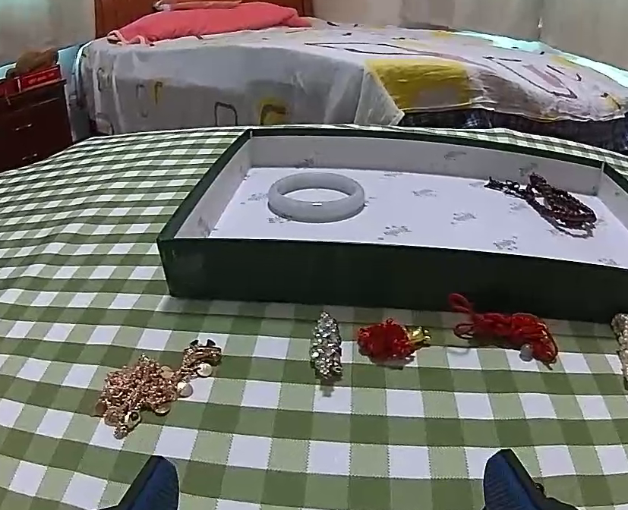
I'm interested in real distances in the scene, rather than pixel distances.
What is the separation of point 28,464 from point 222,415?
0.275 feet

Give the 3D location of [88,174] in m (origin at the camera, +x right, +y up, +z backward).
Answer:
(-0.227, 0.089, -0.431)

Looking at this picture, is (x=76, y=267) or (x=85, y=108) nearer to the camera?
(x=76, y=267)

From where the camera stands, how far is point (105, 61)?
166.9cm

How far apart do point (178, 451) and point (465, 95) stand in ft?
2.457

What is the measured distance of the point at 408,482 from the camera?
143 mm

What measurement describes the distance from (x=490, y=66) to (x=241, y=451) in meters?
1.019

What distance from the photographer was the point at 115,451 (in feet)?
0.501

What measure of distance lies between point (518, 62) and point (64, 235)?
121.6cm

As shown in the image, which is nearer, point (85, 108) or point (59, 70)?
point (59, 70)

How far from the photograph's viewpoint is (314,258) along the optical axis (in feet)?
0.710

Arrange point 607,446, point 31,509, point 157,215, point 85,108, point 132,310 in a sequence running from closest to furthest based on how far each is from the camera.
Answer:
1. point 31,509
2. point 607,446
3. point 132,310
4. point 157,215
5. point 85,108

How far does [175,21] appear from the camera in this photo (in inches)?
75.24

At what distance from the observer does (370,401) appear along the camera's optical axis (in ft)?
0.577

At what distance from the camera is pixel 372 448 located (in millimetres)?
156

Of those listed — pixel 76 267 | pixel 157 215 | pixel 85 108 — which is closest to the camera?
pixel 76 267

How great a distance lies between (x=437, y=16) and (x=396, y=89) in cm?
166.7

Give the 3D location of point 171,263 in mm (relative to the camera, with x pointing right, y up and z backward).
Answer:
(-71, -3, -225)

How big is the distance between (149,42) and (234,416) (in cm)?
203.0

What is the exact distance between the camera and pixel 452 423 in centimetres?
16.5

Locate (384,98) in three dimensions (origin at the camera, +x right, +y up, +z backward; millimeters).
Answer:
(96, 225, -631)

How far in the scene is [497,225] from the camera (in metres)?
0.313

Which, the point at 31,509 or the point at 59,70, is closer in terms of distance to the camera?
the point at 31,509
